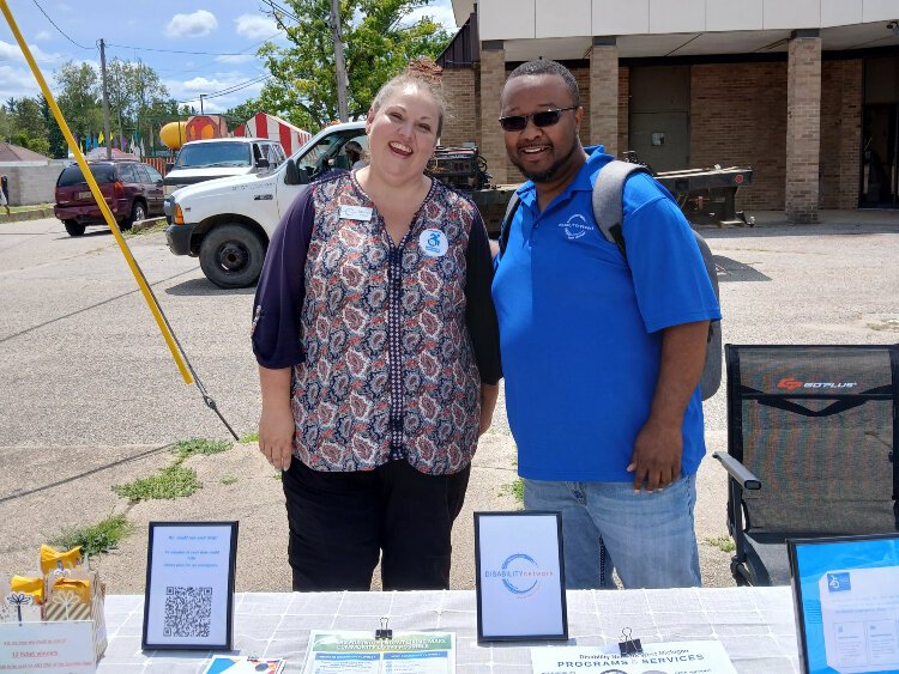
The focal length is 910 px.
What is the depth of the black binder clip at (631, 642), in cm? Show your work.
Endpoints: (630, 627), (630, 656)
Actual size ≈ 5.3 cm
Size in pixels = 656 − 627 = 29 px
Distance from the camera = focal length × actual size ÷ size in pixels = 910 × 5.3 ÷ 29 = 166.3 cm
